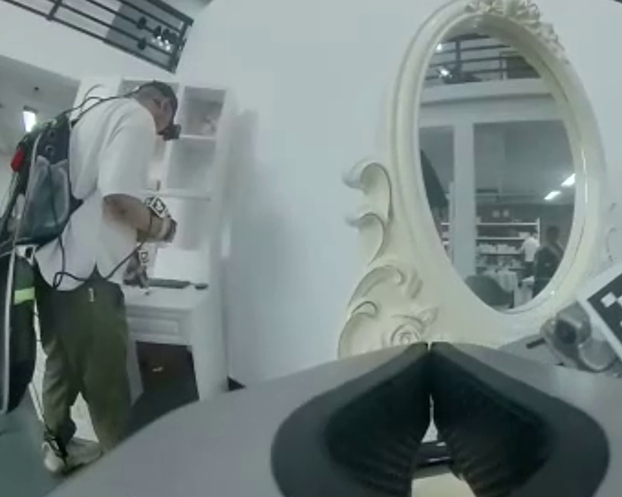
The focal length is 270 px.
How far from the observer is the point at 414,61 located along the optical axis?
0.32 m

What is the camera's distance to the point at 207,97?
161.1 cm

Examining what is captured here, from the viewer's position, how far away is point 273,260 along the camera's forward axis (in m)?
1.63

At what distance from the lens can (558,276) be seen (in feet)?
1.35

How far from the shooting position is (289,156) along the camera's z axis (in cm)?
156.6

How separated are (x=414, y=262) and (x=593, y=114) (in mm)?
578

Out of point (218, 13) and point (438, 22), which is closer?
point (438, 22)

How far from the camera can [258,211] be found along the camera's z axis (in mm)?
1685

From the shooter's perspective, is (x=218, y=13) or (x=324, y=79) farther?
(x=218, y=13)

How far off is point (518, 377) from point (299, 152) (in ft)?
5.18

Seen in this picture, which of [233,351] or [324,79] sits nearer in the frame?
[324,79]

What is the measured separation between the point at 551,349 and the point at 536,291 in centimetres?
38.5

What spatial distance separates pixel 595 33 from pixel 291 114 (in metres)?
1.56

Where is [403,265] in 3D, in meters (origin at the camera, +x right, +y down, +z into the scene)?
(0.114, 0.024, 0.337)

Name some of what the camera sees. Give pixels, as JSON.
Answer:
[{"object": "bystander", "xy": [99, 242]}]

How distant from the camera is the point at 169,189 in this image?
1584 mm

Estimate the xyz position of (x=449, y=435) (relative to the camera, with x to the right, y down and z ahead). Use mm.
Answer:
(47, 76, 89)

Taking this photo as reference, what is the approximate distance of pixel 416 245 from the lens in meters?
0.34
